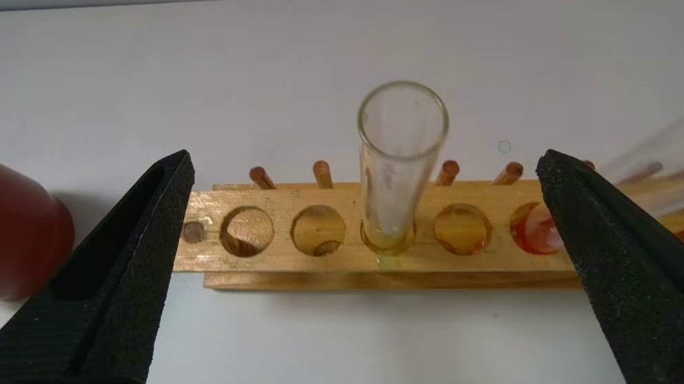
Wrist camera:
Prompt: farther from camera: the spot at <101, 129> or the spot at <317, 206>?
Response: spot at <101, 129>

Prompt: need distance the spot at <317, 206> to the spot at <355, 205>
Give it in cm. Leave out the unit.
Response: 1.6

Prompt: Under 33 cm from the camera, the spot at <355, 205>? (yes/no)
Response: Yes

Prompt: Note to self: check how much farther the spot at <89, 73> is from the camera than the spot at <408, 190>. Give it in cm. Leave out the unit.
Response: 22.0

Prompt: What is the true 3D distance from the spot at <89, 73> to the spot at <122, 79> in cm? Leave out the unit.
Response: 2.8

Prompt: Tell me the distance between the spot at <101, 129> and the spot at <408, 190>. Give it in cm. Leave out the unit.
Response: 28.2

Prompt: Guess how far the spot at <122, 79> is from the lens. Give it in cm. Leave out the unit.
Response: 32.6

